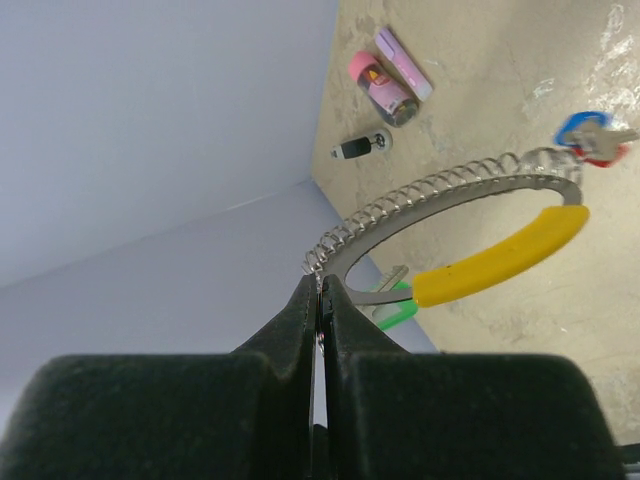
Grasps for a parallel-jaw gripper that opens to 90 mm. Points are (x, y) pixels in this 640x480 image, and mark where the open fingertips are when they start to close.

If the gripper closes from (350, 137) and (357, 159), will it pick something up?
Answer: Yes

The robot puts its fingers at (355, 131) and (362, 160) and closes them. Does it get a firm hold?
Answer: Yes

